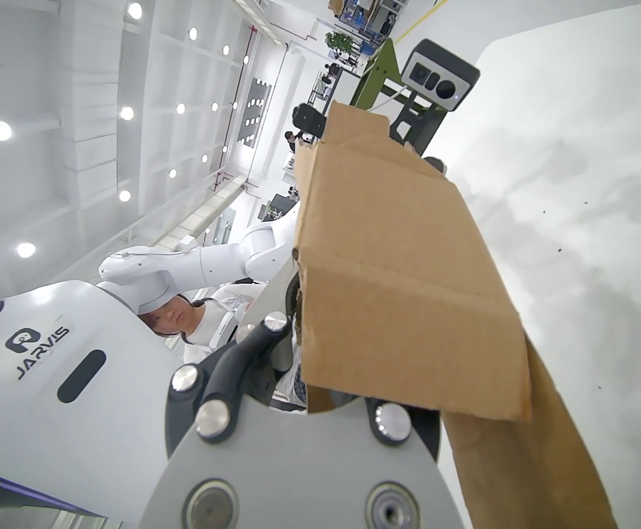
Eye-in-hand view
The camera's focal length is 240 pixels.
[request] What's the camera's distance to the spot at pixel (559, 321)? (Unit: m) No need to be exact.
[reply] 0.20 metres
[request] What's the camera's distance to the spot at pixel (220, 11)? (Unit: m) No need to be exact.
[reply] 4.61 metres
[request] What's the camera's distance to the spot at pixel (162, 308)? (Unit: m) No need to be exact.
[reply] 0.81 metres
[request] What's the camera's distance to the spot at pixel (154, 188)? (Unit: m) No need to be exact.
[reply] 4.82 metres
